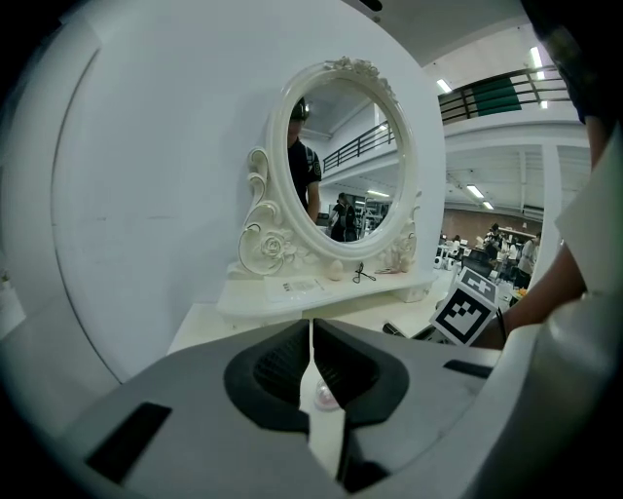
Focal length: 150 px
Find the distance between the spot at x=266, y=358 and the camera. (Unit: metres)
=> Around 0.061 metres.
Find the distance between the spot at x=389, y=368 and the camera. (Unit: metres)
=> Around 0.047 metres.
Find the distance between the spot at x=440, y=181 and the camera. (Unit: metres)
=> Around 0.611 metres.
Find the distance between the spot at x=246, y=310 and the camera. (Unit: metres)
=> Around 0.259 metres.
